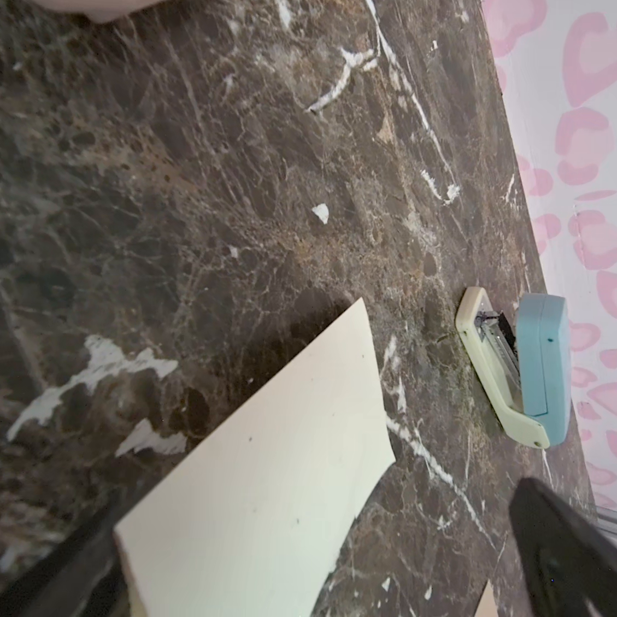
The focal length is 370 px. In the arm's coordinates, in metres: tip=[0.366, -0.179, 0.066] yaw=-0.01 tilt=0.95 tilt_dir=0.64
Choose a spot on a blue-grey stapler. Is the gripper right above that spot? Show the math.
Blue-grey stapler: pixel (522, 363)
Going straight down, the gripper lands at: (212, 448)
Error right in the picture: about 0.213 m
Error up in the picture: about 0.009 m
Picture right, in the arm's axes = (cos(yaw), sin(yaw)) = (cos(-0.01), sin(-0.01)) = (1.000, -0.010)
Picture up, in the arm's axes = (-sin(yaw), cos(yaw)) = (0.010, 1.000)
Move = error right * picture right + error up * picture up = 0.213 * (1.000, -0.010) + 0.009 * (0.010, 1.000) = (0.213, 0.007) m
New position = tip + move = (0.366, -0.179) + (0.213, 0.007) = (0.579, -0.172) m
Length of the move = sqrt(0.213^2 + 0.007^2) = 0.213 m
Lined up (within 0.02 m)? 0.213 >= 0.02, so no
